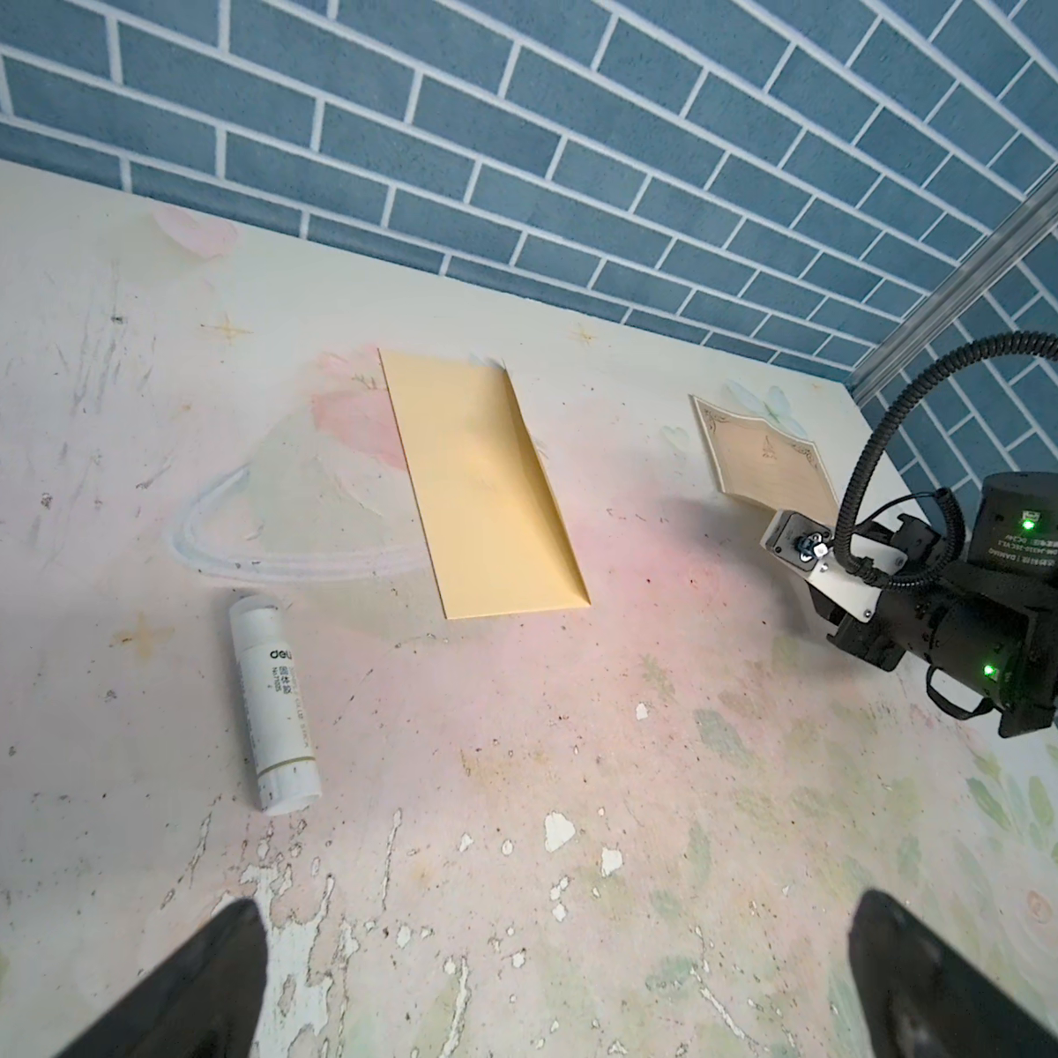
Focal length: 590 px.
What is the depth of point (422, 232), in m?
0.538
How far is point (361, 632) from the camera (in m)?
0.339
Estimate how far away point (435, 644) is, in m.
0.357
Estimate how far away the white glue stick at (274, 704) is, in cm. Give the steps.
Physical size ≈ 10.0 cm
Edges: (255, 595), (293, 810)
Size in the image = √((293 − 255)² + (810 − 595)²) = 218 px
Depth = focal length × physical size / size in the image = 590 × 10.0 / 218 = 27.1 cm
